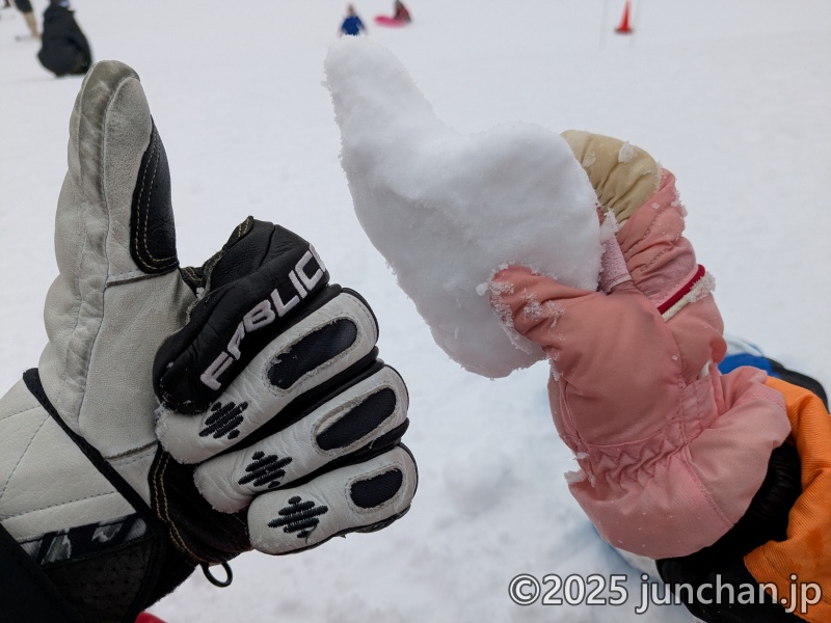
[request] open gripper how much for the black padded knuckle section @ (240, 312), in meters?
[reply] 0.035 m
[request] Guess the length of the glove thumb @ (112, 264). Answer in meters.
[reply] 0.134 m
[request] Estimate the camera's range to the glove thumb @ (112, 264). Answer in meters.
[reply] 0.256 m
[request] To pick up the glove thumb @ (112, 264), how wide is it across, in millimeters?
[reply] 41 mm
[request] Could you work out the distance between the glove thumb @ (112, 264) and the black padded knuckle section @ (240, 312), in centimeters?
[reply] 4.7 cm
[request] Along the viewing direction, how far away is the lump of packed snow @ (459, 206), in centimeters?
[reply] 27.1 cm
